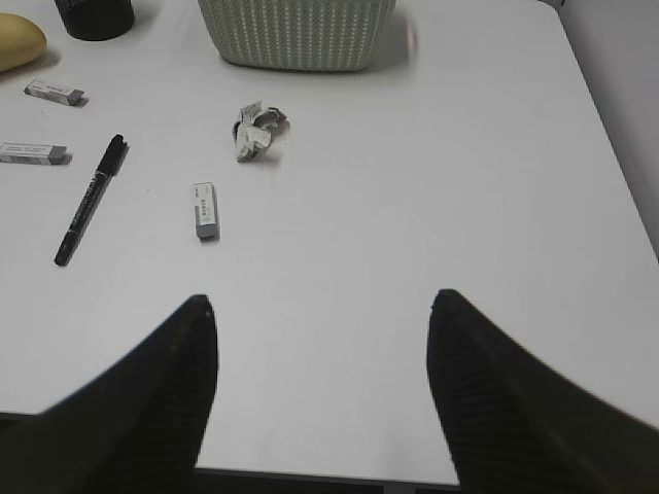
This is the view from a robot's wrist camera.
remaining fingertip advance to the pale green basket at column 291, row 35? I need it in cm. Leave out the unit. 43.5
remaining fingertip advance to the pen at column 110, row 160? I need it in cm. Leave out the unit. 33.3
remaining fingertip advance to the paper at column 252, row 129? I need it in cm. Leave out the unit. 35.2
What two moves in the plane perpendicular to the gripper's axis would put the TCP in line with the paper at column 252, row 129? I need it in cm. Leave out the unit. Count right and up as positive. -6.0, -3.4
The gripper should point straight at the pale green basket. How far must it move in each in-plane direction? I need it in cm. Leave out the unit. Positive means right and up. -2.6, 3.9
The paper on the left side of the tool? yes
